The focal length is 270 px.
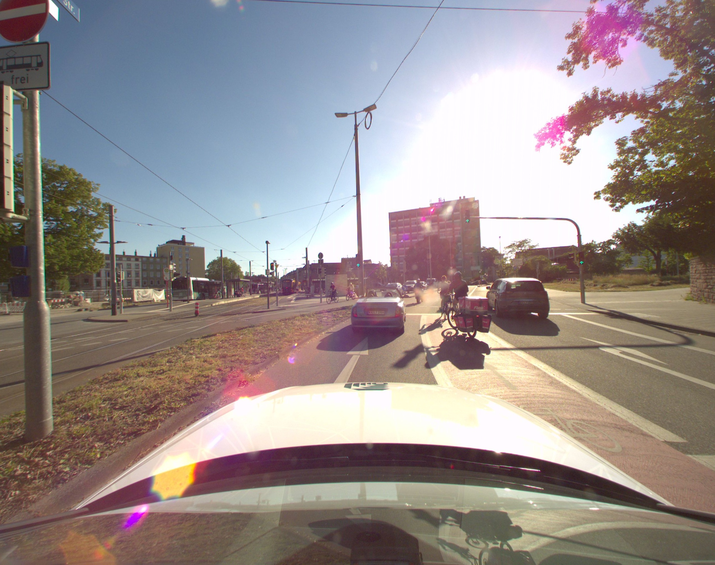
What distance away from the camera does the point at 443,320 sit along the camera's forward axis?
1046 centimetres

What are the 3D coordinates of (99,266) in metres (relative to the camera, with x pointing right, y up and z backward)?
(-40.31, 2.26, -40.99)

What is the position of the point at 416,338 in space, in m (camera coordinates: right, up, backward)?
(1.49, -1.58, -7.39)

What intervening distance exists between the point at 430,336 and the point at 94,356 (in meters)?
8.60

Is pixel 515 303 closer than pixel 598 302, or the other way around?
pixel 515 303

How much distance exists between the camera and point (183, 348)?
21.0 ft

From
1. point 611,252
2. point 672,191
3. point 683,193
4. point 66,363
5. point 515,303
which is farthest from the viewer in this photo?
point 611,252

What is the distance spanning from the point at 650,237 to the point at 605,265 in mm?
73194

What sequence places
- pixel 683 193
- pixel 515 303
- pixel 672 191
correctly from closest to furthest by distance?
pixel 515 303 < pixel 683 193 < pixel 672 191

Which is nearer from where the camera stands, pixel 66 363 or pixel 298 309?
pixel 66 363

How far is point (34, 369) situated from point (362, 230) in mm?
13782

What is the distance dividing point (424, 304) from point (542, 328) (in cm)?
958

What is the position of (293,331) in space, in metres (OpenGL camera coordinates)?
(-2.07, -1.50, -8.03)

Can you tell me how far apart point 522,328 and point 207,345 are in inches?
360

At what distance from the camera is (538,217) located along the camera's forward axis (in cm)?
1656

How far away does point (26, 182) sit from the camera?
241 cm

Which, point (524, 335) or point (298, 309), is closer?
point (524, 335)

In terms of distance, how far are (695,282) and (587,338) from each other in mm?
14654

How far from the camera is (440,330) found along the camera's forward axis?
8.36m

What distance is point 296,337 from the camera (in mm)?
6969

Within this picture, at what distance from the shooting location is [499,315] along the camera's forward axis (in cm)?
1109

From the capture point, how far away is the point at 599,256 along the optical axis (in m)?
74.2

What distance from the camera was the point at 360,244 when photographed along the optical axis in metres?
16.4
